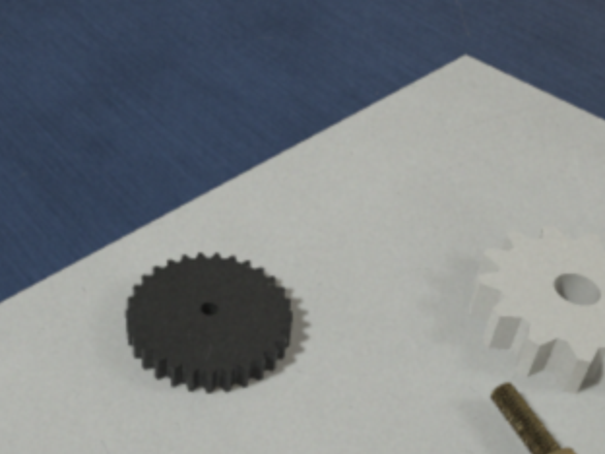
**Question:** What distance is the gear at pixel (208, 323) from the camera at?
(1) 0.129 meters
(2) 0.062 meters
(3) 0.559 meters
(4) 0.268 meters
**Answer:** 4

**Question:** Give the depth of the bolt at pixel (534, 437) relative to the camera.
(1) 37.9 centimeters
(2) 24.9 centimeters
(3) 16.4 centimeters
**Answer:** 2

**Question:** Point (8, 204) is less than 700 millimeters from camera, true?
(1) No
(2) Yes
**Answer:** 2

